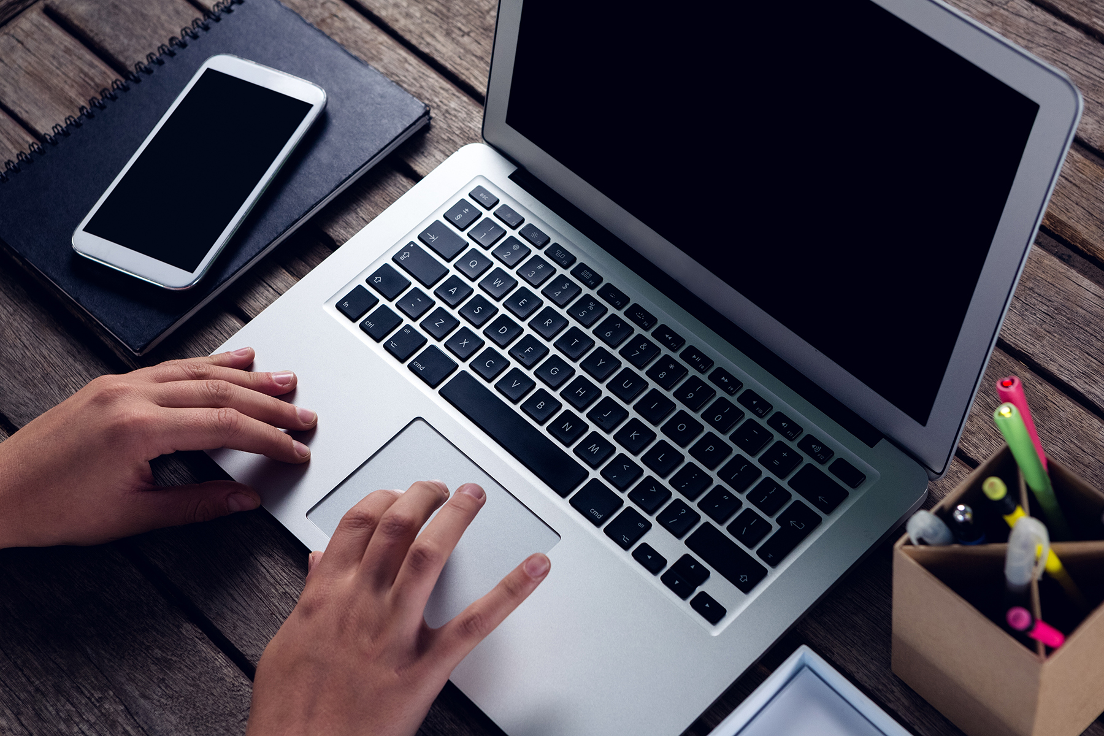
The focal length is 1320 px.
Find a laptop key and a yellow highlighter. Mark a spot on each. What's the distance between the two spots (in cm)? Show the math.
Laptop key: pixel (513, 433), depth ≈ 66.4 cm
Yellow highlighter: pixel (1011, 517), depth ≈ 52.0 cm
Offset in the image plane ≈ 20.2 cm
Depth offset = 66.4 − 52.0 = 14.4 cm
Straight-line distance = √(offset in the image plane² + depth offset²) = √(20.2² + 14.4²) = 24.8 cm
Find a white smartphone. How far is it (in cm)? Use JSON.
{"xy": [190, 191], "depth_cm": 73.9}
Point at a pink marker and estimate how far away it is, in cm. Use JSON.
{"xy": [1021, 403], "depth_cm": 52.1}
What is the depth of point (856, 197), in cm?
58.5
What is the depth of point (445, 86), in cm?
80.3
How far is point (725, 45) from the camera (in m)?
0.597
